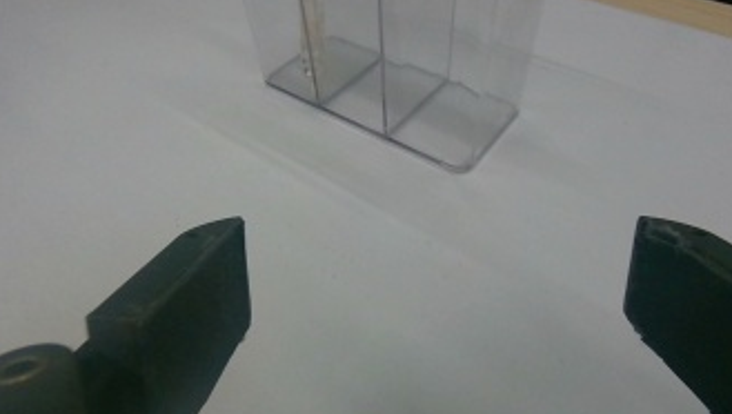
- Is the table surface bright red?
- No, it's whitish grey.
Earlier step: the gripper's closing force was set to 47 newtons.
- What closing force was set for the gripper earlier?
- 47 newtons
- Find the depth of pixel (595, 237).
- 7.3 inches.
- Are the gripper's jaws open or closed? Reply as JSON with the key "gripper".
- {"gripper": "open"}
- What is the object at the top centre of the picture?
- It is a clear plastic container with dividers inside.
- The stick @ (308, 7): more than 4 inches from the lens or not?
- Yes.
